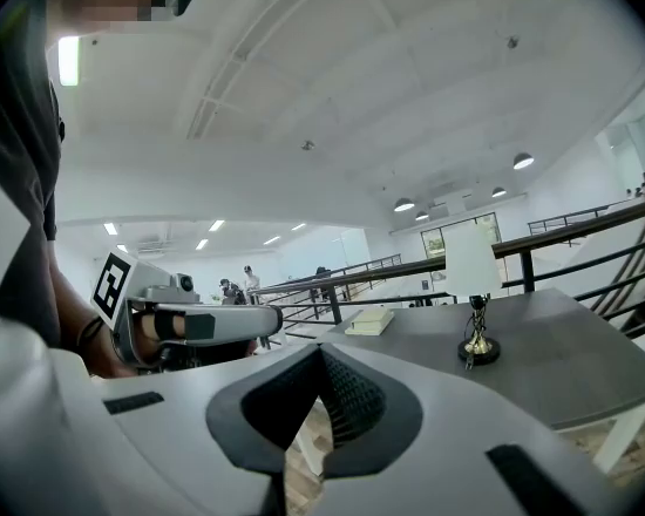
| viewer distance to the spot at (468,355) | 38 centimeters |
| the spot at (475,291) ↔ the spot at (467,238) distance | 14 centimeters |
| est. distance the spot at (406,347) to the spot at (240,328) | 67 centimeters |
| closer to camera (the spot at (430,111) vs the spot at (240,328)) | the spot at (240,328) |
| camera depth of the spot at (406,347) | 59 centimeters |
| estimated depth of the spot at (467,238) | 39 centimeters |
